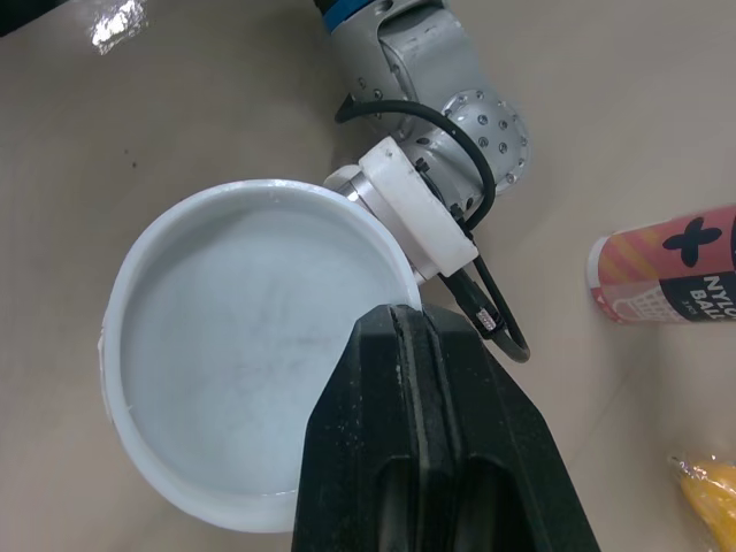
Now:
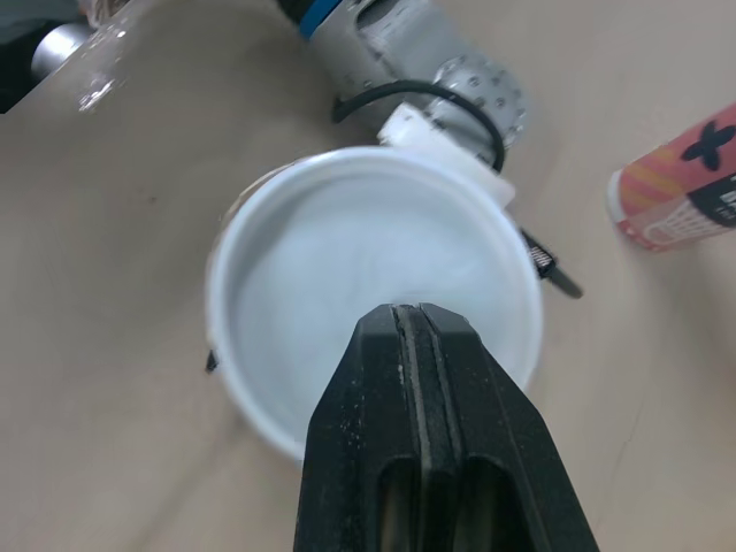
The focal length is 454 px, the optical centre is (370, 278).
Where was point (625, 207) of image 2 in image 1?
[601, 275]
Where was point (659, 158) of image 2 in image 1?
[644, 237]
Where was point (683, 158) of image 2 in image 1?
[665, 245]
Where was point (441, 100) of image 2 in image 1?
[443, 131]
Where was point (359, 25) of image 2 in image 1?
[380, 33]
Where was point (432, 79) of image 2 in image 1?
[442, 107]
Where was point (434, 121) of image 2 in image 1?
[430, 150]
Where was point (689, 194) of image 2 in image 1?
[662, 281]
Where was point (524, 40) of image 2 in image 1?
[549, 87]
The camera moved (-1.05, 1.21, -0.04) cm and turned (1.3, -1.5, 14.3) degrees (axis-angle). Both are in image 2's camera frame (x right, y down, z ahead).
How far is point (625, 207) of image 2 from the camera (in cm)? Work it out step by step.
Same point in image 1: (601, 275)
Lens distortion: small
With the camera's turn undone = (601, 275) rotated by (-1.3, 1.5, -14.3) degrees = (609, 226)
Parallax in y = 226 - 207 = 19 px
Pixels from centre = 226 - 278 = -52 px
Depth = (focal length * move down - pixels from centre * move ahead) / parallax = (454 * 1.21 - (-52) * (-0.04)) / 19 = (549.34 - 2.08) / 19 = 547.26 / 19 = 28.8 cm
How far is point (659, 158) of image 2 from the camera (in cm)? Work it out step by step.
Same point in image 1: (644, 237)
Lens distortion: small
With the camera's turn undone = (644, 237) rotated by (-1.3, 1.5, -14.3) degrees = (642, 178)
Parallax in y = 178 - 158 = 20 px
Pixels from centre = 178 - 278 = -100 px
Depth = (focal length * move down - pixels from centre * move ahead) / parallax = (454 * 1.21 - (-100) * (-0.04)) / 20 = (549.34 - 4) / 20 = 545.34 / 20 = 27.3 cm
